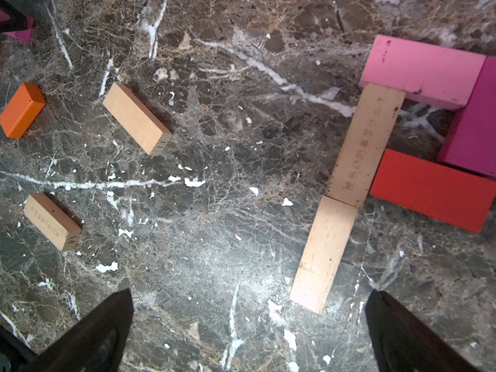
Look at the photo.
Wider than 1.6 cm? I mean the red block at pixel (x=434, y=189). yes
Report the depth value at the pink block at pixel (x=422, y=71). 14.7 cm
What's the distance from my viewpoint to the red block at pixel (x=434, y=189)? 14.5 cm
